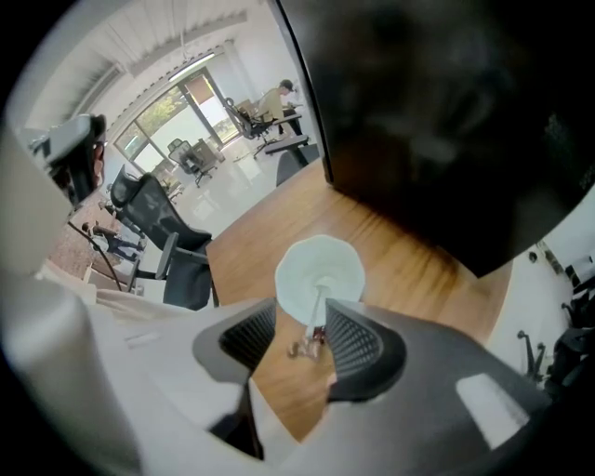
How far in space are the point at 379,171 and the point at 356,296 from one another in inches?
7.20

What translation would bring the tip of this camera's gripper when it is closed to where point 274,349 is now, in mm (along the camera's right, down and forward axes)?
(-32, 142, 84)

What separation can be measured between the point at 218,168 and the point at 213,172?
0.155m

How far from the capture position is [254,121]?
5.851 ft

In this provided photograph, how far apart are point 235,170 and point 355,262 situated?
305.1cm

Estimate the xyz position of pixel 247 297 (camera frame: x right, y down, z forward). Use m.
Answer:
(-0.101, 0.131, 0.258)

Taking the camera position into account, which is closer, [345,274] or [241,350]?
[241,350]

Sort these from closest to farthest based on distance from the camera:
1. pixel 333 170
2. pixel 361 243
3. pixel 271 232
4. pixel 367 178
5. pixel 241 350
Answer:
pixel 241 350
pixel 367 178
pixel 361 243
pixel 333 170
pixel 271 232

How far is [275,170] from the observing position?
6.567 feet

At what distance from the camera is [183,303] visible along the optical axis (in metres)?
0.650

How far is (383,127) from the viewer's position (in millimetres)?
131

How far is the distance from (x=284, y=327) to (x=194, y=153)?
379.1cm

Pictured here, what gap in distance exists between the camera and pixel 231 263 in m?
0.318

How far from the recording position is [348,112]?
0.150 m

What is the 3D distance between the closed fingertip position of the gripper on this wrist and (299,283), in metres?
0.073

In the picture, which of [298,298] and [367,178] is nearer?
[298,298]

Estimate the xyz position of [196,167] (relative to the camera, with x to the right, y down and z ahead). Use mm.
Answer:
(-2377, -1514, 2686)

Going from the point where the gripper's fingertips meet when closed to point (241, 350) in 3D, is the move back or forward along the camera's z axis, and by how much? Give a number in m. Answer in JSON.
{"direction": "back", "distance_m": 0.041}

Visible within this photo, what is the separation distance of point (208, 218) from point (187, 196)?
5.934 feet

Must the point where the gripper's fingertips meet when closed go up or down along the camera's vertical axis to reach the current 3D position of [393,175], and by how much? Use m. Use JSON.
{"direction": "up", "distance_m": 0.136}

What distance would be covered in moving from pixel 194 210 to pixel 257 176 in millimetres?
1470

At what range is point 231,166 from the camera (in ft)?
9.169

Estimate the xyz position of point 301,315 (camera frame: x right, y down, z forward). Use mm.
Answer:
(4, 92, 141)

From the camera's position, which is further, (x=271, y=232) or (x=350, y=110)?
(x=271, y=232)

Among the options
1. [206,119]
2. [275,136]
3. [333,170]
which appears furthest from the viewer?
[206,119]

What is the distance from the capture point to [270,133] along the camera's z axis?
2656 millimetres

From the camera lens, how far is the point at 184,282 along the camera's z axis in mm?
731
